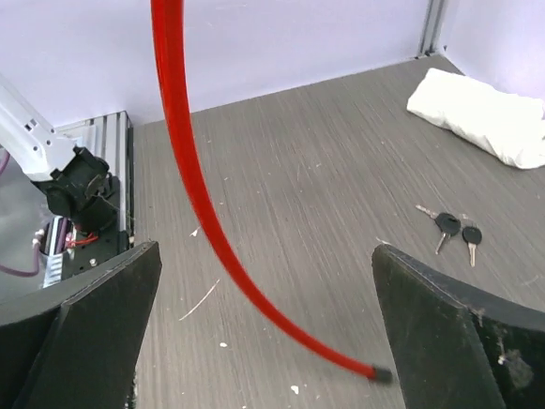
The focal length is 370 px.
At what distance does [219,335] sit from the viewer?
0.485 m

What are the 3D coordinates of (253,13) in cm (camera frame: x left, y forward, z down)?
(3.7, 73.3, -38.1)

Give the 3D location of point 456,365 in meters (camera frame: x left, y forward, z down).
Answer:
(-0.042, 0.083, 0.037)

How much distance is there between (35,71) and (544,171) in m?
0.936

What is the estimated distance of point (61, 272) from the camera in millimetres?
566

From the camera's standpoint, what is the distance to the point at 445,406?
89mm

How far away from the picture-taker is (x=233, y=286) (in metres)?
0.527

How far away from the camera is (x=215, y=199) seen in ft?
2.080

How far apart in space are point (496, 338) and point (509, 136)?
640 millimetres

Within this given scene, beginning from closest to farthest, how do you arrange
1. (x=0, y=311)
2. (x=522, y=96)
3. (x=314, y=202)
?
(x=0, y=311) → (x=314, y=202) → (x=522, y=96)

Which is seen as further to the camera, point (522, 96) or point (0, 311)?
point (522, 96)

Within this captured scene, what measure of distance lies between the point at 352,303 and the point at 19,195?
25.17 inches

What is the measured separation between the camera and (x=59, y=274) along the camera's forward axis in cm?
56.8

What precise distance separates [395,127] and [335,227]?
260mm

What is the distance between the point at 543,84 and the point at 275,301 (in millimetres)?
573

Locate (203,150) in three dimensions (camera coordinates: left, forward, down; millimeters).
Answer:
(135, 718, -105)

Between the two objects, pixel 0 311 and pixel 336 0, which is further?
pixel 336 0

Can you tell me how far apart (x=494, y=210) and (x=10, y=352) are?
62.6 cm

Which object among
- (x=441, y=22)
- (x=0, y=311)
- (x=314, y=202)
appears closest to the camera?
(x=0, y=311)

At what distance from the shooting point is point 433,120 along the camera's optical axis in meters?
0.681

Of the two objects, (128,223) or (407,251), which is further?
(128,223)

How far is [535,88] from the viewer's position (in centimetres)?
63.4

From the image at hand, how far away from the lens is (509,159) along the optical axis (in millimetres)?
595
